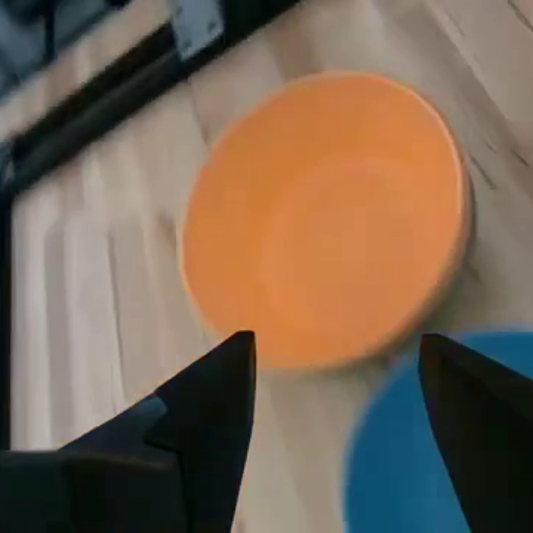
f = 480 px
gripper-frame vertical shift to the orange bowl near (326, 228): 2.3 cm down
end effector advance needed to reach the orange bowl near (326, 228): 19.9 cm
